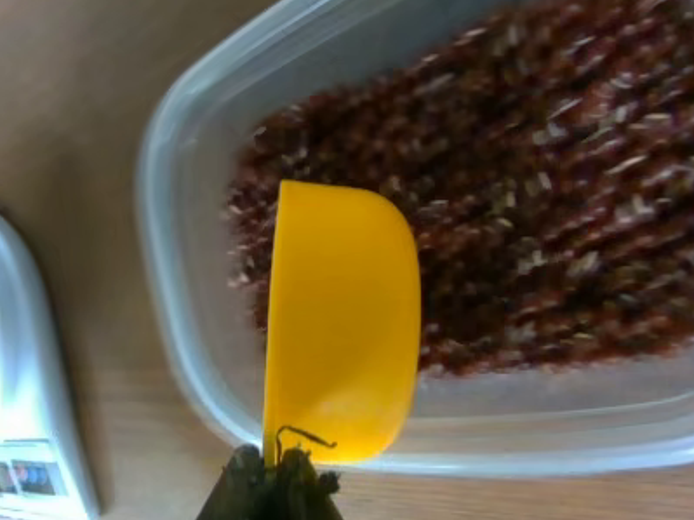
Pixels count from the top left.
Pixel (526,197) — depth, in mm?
Looks like 149 mm.

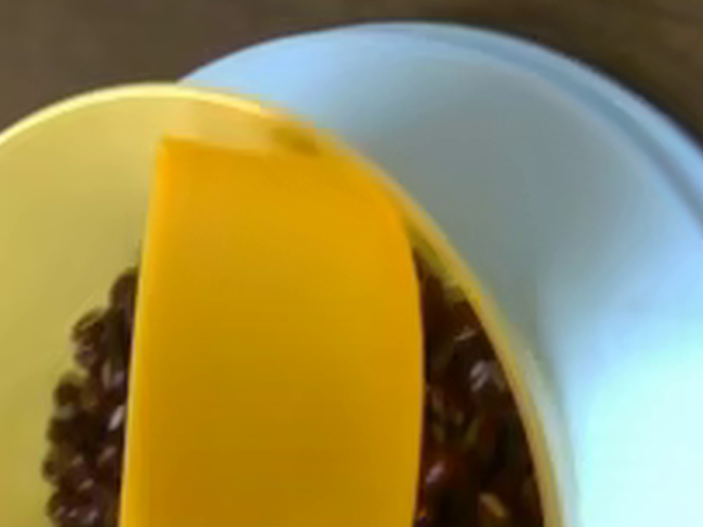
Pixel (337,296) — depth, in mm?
Looks like 118 mm.

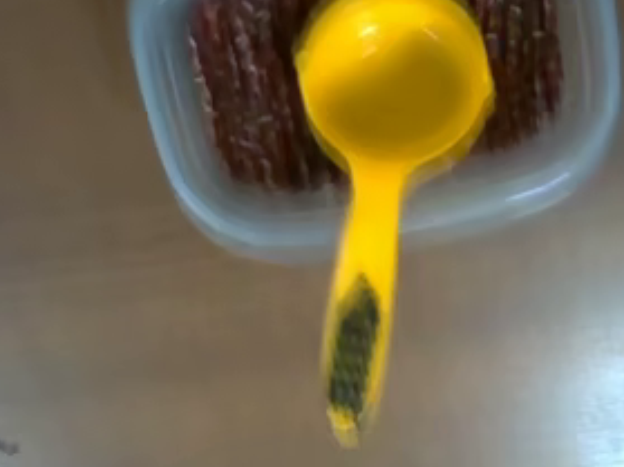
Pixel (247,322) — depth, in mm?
Looks like 348 mm.

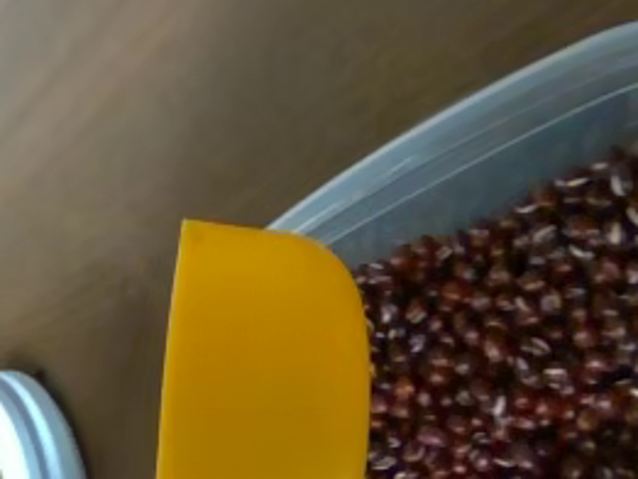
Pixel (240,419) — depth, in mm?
Looks like 105 mm.

